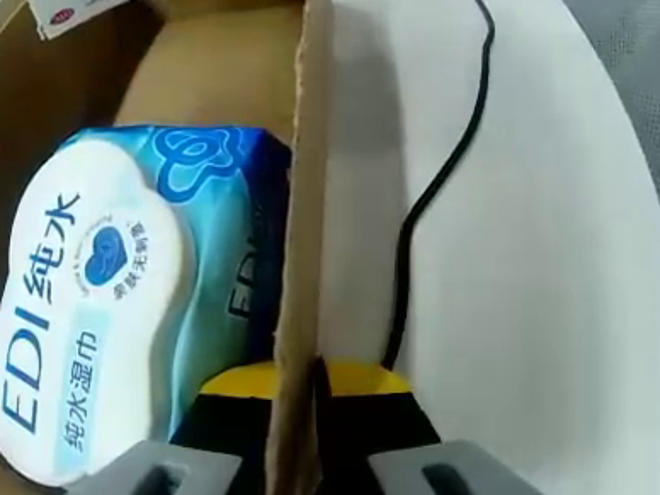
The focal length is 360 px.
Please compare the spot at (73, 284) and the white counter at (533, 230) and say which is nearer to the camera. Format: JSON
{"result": "spot at (73, 284)"}

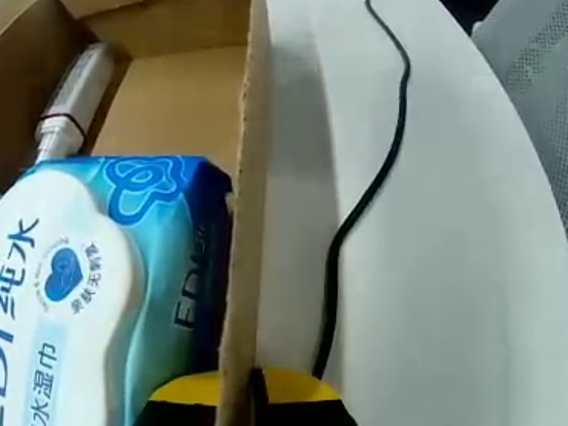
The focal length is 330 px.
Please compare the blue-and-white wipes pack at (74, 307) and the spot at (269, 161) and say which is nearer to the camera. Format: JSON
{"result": "blue-and-white wipes pack at (74, 307)"}

